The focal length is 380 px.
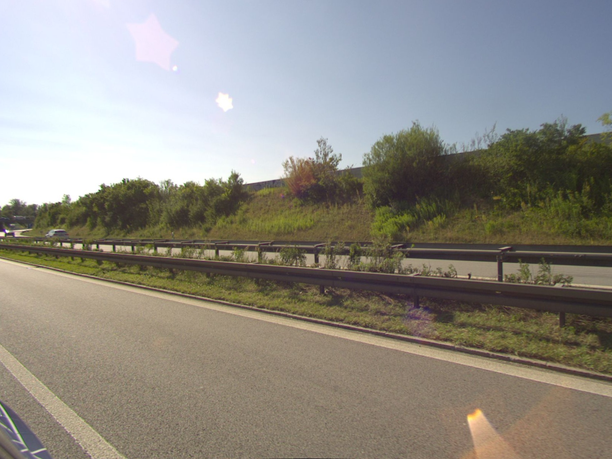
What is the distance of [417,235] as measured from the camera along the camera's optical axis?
24.0 metres

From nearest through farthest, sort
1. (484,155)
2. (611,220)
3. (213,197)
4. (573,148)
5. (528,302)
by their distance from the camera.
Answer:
(528,302) < (611,220) < (573,148) < (484,155) < (213,197)

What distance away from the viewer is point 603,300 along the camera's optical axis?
14.0 ft

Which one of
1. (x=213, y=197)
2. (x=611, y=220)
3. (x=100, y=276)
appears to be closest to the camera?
(x=100, y=276)

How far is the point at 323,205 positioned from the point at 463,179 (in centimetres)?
1191

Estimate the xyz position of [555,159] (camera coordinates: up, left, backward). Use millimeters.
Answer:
(3845, -14058, -21301)

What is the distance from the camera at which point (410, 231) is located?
2479 cm

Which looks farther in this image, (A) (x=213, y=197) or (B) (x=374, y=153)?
(A) (x=213, y=197)

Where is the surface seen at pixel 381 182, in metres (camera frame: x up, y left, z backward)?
(3.44, -5.62, -28.45)

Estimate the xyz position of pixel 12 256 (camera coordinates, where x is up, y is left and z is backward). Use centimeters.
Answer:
(-168, 1888, -2478)

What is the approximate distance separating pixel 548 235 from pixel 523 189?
3.82m

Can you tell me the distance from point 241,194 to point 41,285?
35.1 meters

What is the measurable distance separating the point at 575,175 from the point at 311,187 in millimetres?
20461

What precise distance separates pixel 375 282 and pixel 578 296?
2.75 meters

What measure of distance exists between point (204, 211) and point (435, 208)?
29421 mm

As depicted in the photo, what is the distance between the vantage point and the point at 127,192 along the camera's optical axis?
60.7 m

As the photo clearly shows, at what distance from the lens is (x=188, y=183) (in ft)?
175

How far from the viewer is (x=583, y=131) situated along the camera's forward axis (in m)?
20.6

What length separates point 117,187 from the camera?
64669 mm

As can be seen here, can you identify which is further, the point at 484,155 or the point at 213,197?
the point at 213,197

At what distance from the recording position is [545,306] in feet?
15.1

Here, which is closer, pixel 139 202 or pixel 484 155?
pixel 484 155

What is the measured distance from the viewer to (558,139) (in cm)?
2102
